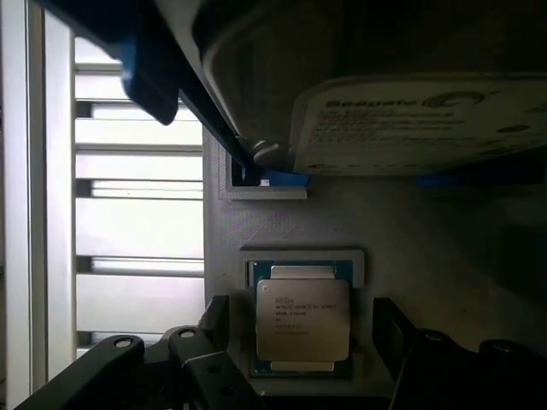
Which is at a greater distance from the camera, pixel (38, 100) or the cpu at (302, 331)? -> pixel (38, 100)
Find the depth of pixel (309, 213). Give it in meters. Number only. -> 0.160
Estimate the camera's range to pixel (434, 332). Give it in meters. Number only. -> 0.105
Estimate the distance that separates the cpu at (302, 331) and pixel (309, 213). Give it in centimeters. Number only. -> 5.4
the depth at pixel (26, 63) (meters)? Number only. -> 0.169
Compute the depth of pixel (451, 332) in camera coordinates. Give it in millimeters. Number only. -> 162
